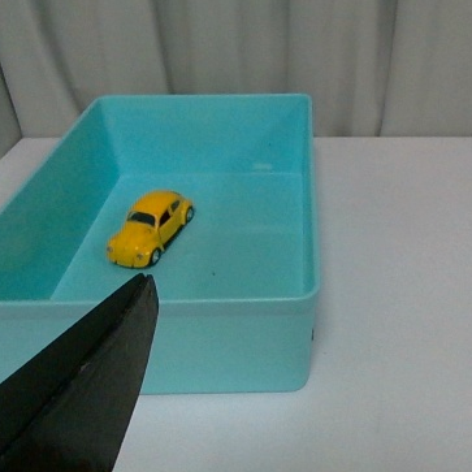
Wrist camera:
1. How far must the arm move sideways so the gripper is aligned with the turquoise bin at (288, 304)?
Left by 0.022 m.
2. Side offset from my fingertips to the single yellow beetle toy at (150, 226)?
Left by 0.153 m.
3. To aim straight at the turquoise bin at (288, 304), how far up or down in the gripper frame should the gripper travel?
Down by 0.147 m.
4. What is the projected distance from the fingertips to the single yellow beetle toy at (150, 226) along the approach direction?
Around 0.299 m.
5. Compute the depth of the turquoise bin at (288, 304) in camera coordinates.
Around 0.298 m.
